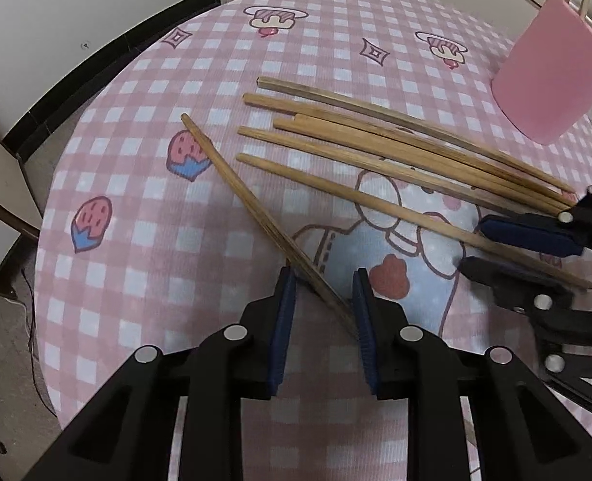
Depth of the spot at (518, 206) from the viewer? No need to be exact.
The spot at (518, 206) sits about 0.15 m away.
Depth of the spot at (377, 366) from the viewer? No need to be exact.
The spot at (377, 366) sits about 0.07 m away.
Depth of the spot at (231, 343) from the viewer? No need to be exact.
The spot at (231, 343) sits about 0.08 m away.
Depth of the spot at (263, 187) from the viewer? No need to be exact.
The spot at (263, 187) sits about 0.14 m away.
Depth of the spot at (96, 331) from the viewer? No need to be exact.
The spot at (96, 331) sits about 0.11 m away.
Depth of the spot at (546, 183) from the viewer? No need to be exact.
The spot at (546, 183) sits about 0.16 m away.
